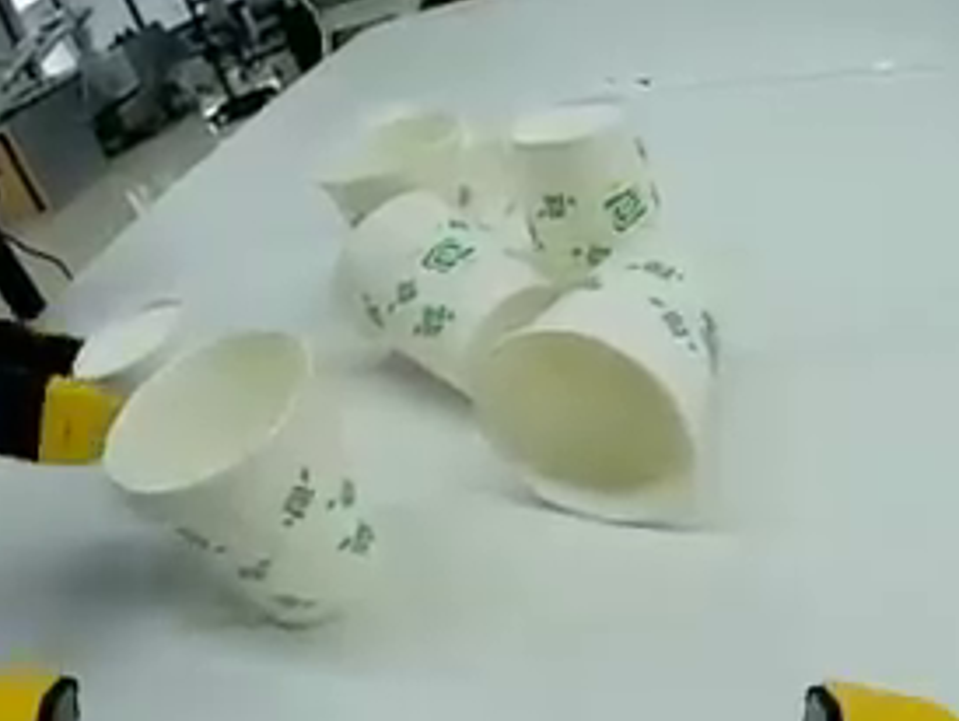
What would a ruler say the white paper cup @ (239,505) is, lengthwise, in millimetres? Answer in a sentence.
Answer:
Measured along its longest side, the white paper cup @ (239,505) is about 99 millimetres.
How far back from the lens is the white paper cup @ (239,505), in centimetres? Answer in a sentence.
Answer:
The estimated depth of the white paper cup @ (239,505) from the camera is 19.9 centimetres.
